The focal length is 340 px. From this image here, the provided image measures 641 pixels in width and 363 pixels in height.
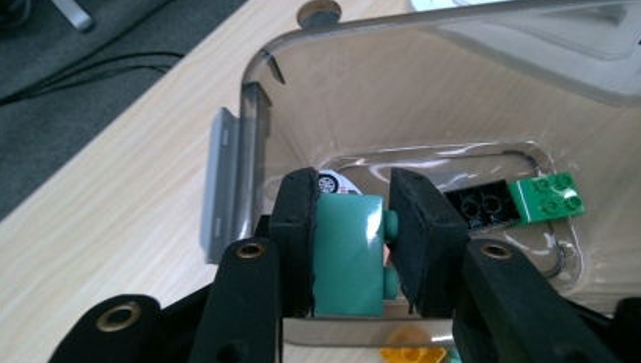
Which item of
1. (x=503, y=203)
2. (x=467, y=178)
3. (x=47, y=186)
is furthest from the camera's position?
(x=47, y=186)

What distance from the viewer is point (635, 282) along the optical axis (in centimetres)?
23.7

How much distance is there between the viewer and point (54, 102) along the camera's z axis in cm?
126.5

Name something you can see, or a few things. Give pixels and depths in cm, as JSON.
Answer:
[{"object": "teal plastic building brick", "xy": [347, 252], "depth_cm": 9.3}]

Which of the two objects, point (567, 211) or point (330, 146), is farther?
point (330, 146)

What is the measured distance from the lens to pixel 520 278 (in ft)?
0.204

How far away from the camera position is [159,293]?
0.282 meters

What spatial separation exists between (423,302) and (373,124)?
0.729 ft

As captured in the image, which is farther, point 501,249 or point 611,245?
point 611,245

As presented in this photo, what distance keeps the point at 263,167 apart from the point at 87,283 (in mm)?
226

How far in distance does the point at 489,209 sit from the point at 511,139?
0.082 meters

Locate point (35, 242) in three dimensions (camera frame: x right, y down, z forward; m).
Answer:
(-0.265, 0.057, 0.316)

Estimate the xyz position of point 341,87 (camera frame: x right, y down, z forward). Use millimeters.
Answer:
(15, -65, 234)

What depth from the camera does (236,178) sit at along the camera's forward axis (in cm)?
16.9

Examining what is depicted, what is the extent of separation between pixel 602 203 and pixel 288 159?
0.244m

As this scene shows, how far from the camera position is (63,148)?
3.858 feet

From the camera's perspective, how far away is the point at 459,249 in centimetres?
7.7

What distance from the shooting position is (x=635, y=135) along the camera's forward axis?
10.84 inches
